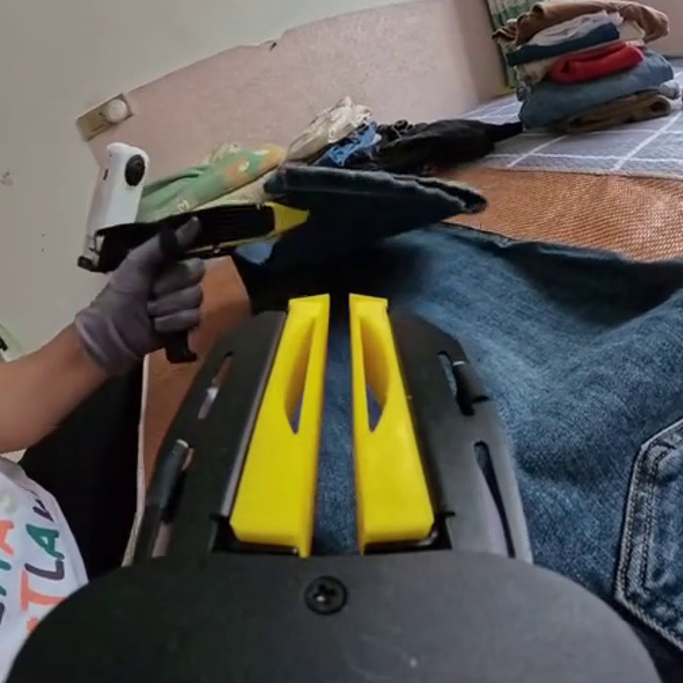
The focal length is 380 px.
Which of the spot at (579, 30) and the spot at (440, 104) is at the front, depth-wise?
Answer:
The spot at (579, 30) sits closer.
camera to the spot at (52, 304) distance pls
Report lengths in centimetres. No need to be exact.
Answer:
The spot at (52, 304) sits about 190 centimeters away.
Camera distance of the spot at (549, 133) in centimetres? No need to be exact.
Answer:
Looks like 100 centimeters.
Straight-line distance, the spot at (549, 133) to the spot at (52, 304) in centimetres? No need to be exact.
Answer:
Looks like 261 centimeters.
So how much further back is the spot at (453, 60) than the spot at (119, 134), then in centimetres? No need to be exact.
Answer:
52 centimeters farther.
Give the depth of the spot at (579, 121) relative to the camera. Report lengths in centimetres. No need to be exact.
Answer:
About 91 centimeters from the camera.
